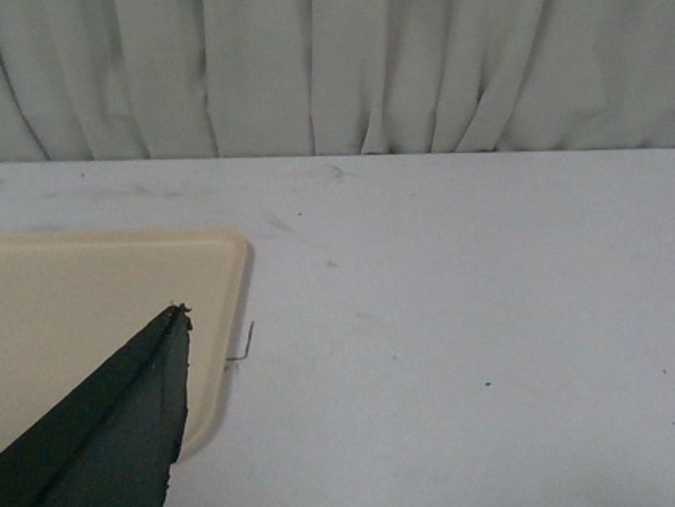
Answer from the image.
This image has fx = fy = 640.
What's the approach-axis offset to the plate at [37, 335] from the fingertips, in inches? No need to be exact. Approximately 10 in
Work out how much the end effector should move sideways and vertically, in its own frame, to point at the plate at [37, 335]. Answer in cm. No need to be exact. Left by 25 cm, down by 26 cm
